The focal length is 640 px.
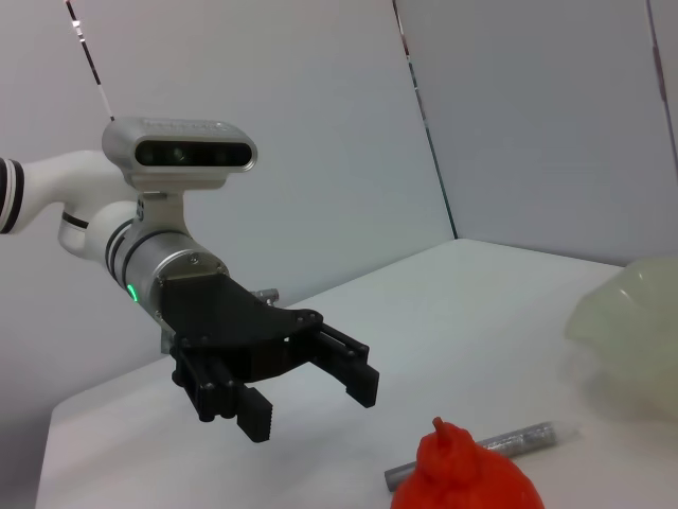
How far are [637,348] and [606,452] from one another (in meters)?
0.08

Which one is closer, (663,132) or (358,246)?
(663,132)

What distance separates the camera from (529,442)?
0.41 meters

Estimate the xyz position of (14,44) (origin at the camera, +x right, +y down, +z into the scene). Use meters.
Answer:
(-0.373, -0.238, 0.727)

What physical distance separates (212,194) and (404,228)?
0.919 feet

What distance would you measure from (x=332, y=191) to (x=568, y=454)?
0.56m

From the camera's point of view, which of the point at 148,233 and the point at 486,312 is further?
the point at 486,312

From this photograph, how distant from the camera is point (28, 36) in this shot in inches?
28.77

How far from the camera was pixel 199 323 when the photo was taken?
333mm

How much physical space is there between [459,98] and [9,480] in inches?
29.03

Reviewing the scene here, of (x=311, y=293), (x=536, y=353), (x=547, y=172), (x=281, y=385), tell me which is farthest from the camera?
(x=311, y=293)

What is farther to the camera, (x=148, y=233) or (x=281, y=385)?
(x=281, y=385)

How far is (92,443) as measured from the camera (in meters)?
0.63

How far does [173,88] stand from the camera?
2.626ft

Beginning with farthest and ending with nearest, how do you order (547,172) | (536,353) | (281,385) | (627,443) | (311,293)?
(311,293)
(547,172)
(281,385)
(536,353)
(627,443)

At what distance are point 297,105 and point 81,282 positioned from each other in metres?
0.35

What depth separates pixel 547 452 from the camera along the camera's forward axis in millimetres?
409

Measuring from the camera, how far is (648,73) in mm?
563

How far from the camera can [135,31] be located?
77.5 centimetres

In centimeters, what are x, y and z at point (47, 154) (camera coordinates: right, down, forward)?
(-34.9, -11.8, 75.6)

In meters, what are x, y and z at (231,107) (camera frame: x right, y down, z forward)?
(-0.148, -0.191, 0.828)

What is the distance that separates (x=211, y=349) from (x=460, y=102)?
613mm

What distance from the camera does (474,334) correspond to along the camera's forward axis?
611 millimetres
